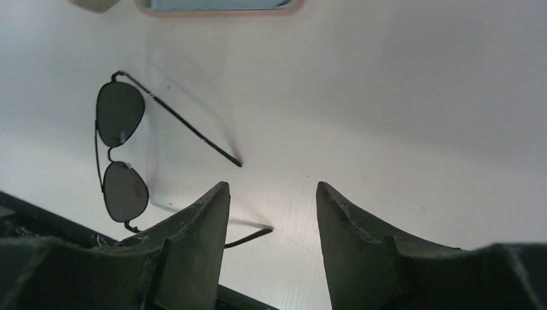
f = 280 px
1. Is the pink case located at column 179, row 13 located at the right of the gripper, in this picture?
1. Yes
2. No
2
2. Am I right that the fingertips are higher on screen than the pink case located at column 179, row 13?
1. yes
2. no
2
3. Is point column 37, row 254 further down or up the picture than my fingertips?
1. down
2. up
1
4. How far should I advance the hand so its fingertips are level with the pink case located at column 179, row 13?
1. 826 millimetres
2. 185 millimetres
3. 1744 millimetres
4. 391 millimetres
2
